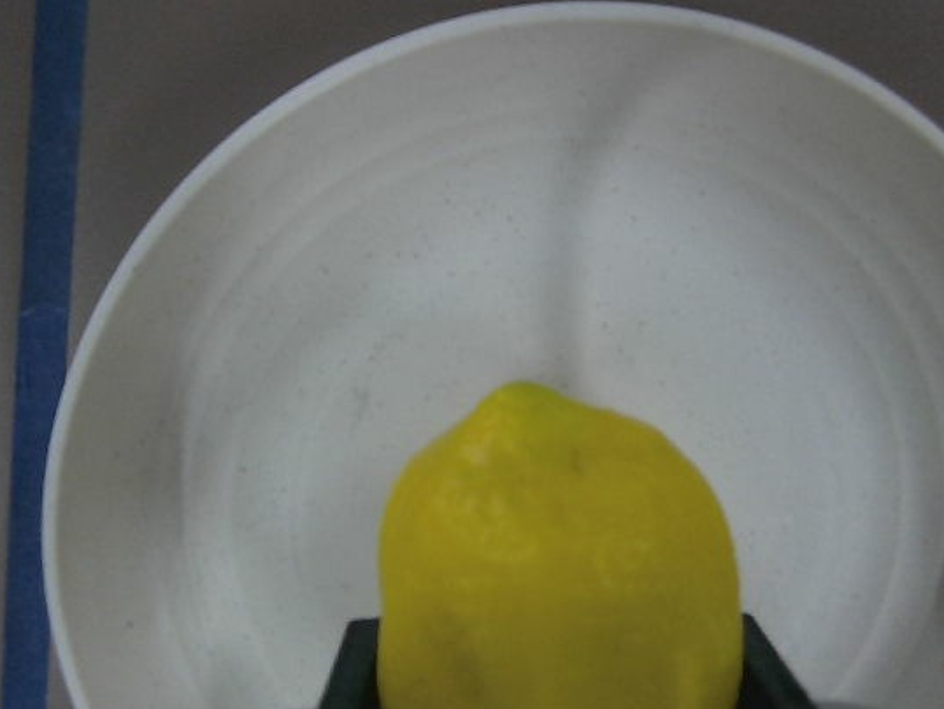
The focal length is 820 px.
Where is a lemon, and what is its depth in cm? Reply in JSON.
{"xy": [560, 634], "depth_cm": 12.7}
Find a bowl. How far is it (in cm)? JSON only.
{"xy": [657, 213], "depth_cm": 16.2}
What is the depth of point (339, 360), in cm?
16.5
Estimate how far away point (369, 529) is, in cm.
17.1
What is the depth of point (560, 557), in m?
0.126
